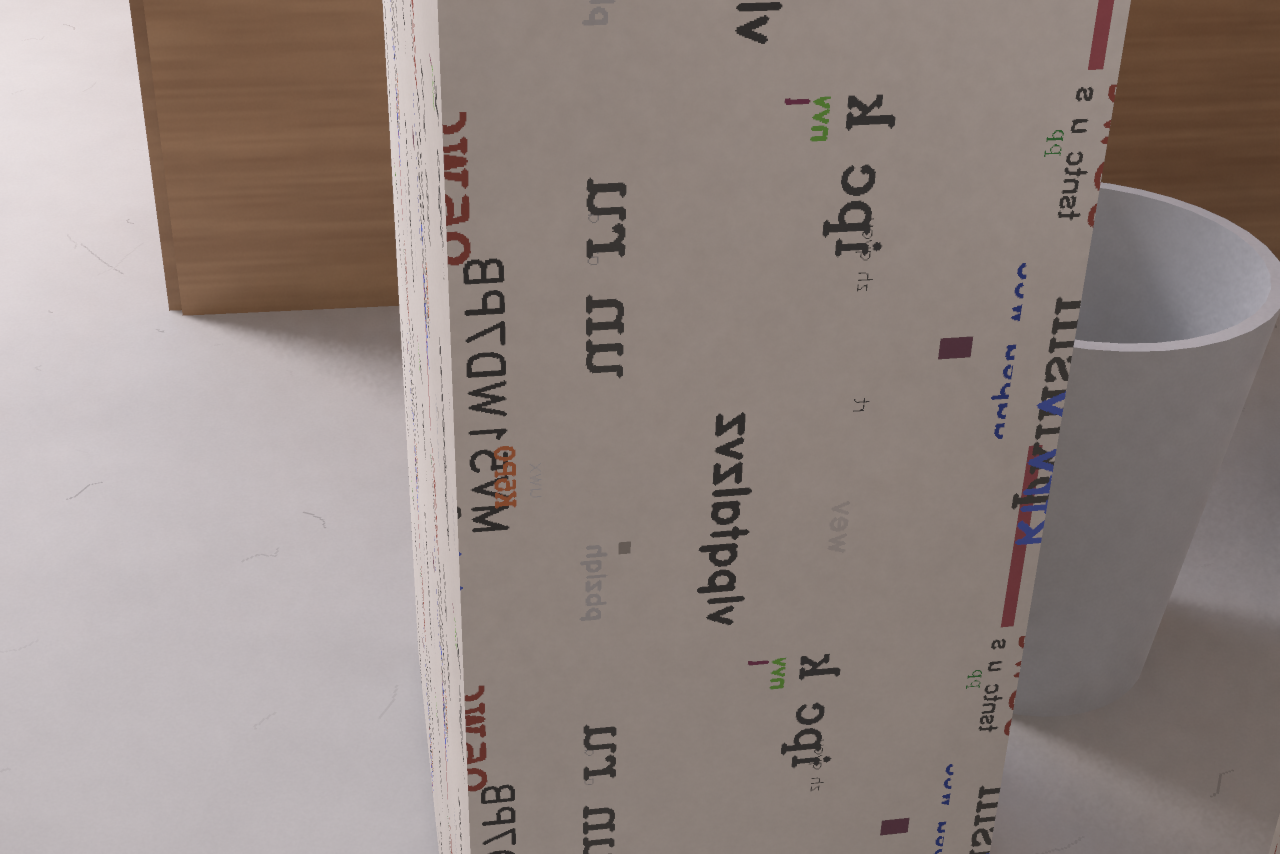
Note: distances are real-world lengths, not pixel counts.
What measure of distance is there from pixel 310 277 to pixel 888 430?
357mm

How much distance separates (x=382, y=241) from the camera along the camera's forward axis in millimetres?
513

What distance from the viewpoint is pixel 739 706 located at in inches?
7.82

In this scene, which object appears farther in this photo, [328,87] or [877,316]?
[328,87]

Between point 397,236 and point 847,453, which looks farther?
point 397,236

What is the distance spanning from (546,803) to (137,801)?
17.2 cm

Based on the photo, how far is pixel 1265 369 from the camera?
50.3cm

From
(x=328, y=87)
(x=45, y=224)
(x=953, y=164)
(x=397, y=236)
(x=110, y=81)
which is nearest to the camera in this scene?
(x=953, y=164)

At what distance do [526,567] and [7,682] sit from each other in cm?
23.0

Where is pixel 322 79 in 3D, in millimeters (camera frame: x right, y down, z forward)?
(-86, -94, 486)

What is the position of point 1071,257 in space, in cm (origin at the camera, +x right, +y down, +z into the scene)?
(4.2, -1.7, 17.6)

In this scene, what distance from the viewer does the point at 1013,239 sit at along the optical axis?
0.569ft

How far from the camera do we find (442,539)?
219 millimetres

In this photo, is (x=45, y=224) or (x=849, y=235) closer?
(x=849, y=235)

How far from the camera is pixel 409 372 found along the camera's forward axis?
1.010ft

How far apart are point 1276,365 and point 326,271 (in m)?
0.270

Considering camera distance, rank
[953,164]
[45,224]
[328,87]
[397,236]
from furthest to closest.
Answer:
[45,224] > [328,87] > [397,236] > [953,164]

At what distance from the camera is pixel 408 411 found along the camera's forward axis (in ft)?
1.087

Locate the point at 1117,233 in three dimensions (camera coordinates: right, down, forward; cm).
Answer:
(10.1, -4.1, 37.9)

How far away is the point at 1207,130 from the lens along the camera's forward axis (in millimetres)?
532

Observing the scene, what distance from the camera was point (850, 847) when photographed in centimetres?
21.3

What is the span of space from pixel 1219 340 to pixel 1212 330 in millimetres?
48

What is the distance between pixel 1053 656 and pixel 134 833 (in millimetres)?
183
